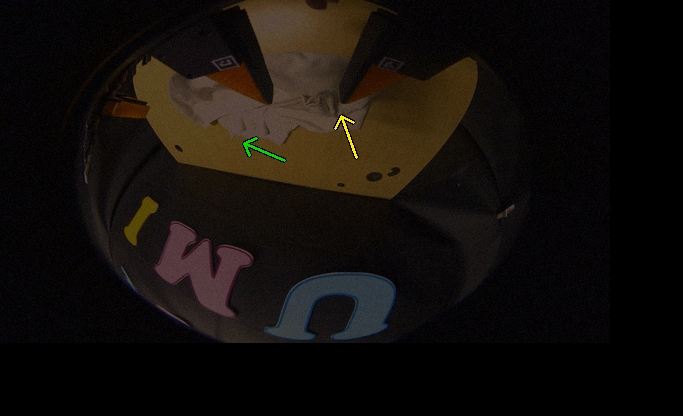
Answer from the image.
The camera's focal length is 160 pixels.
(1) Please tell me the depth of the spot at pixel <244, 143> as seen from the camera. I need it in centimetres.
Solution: 43.4 cm
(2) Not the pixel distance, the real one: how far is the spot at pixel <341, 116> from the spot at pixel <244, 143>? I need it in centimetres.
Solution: 29.9 cm
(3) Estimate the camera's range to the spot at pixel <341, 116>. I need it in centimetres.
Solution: 29.0 cm
